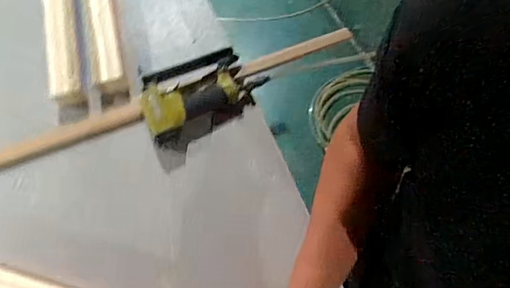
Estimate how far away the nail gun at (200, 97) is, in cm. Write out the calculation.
Edge pixels: (144, 119), (269, 76)
Physical size ≈ 23.9 cm
Apparent size = sqrt((269 - 144)^2 + (119 - 76)^2) = 132 px
Focal length ≈ 420 px
Distance = focal length * physical size / apparent size = 420 * 23.9 / 132 = 76.0 cm
